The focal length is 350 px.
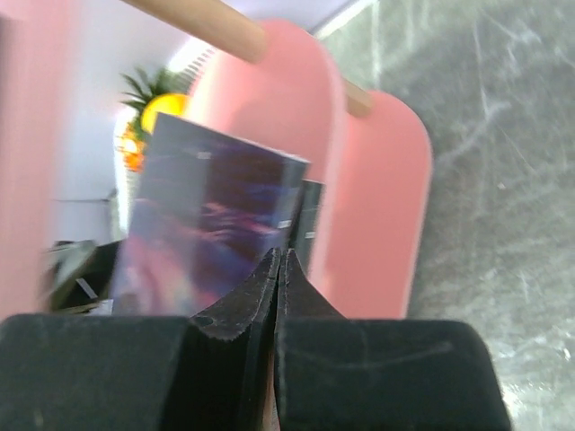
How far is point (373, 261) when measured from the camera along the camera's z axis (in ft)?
1.26

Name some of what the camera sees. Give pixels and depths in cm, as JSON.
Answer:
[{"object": "purple book", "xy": [210, 224], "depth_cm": 21.2}]

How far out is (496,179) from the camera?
33.7cm

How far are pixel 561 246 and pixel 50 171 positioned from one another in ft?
1.20

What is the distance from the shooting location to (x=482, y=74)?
1.145 ft

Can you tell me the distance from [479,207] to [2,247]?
362 millimetres

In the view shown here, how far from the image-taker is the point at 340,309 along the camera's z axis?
1.343ft

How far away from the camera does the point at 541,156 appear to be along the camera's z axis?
315mm

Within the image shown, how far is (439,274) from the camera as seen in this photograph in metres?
0.37

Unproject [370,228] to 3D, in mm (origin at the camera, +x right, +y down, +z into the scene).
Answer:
(84, 16, 390)

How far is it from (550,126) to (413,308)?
0.22m

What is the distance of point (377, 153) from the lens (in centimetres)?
38.8

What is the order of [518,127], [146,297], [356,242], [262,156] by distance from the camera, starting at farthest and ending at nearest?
[356,242] → [518,127] → [146,297] → [262,156]

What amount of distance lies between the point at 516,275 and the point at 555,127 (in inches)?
5.35

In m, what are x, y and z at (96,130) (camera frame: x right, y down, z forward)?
(-0.362, -0.152, 0.640)

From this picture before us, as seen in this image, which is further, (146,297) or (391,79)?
(391,79)

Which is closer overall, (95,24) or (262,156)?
(262,156)

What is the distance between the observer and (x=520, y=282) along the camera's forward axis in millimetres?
320
